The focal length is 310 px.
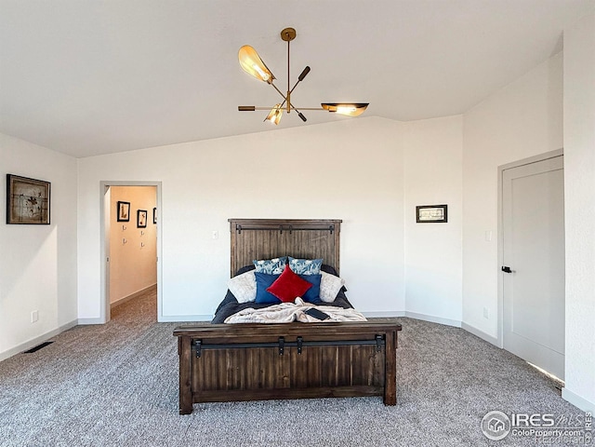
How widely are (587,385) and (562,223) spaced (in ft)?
4.42

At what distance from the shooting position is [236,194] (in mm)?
4551

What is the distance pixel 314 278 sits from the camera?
3891mm

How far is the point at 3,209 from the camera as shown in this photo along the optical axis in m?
3.23

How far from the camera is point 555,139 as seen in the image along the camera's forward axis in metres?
2.86

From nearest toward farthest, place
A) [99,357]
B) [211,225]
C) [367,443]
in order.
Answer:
1. [367,443]
2. [99,357]
3. [211,225]

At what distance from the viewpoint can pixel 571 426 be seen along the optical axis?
215 cm

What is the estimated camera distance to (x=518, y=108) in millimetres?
3303

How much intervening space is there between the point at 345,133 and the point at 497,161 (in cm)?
203

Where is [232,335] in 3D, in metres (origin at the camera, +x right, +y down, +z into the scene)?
(-0.47, 0.82, 2.27)

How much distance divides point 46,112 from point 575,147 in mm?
4536

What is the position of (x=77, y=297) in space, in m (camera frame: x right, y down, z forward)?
(-3.11, 1.05, 4.39)

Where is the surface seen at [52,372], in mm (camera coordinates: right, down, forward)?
(-2311, 1399, 2924)

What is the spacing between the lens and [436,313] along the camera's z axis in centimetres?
444

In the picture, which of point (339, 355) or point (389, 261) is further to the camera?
point (389, 261)

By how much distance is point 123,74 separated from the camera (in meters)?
2.49

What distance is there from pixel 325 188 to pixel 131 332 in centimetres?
328

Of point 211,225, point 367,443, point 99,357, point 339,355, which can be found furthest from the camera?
point 211,225

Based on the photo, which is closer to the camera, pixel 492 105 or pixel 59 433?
pixel 59 433

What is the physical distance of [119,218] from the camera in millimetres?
5574

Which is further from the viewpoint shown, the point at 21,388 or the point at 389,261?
the point at 389,261

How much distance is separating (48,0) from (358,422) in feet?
10.4

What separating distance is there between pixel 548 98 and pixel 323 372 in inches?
127
